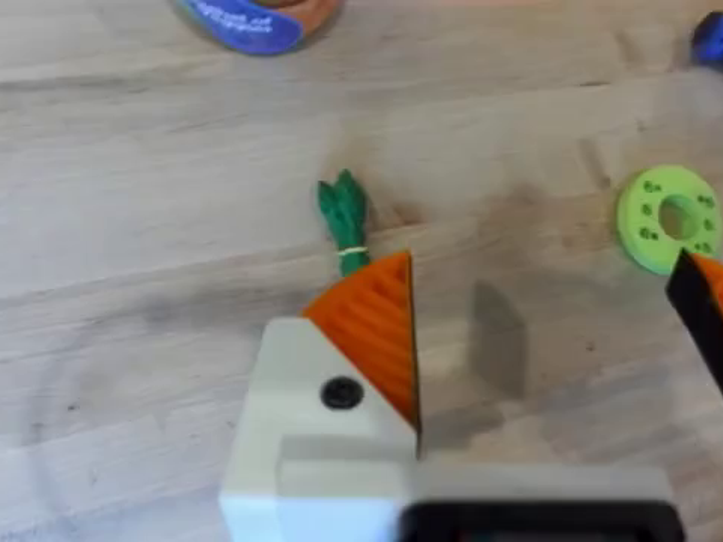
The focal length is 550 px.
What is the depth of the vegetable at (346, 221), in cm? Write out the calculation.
Physical span ≈ 3.2 cm
Endpoints: (326, 228), (367, 215)
Span in the image = √((367 − 326)² + (228 − 215)²) = 43 px
Distance = focal length × physical span / span in the image = 550 × 3.2 / 43 = 40.9 cm
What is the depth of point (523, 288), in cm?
43.9
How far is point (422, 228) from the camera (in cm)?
42.9
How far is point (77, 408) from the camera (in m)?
0.35
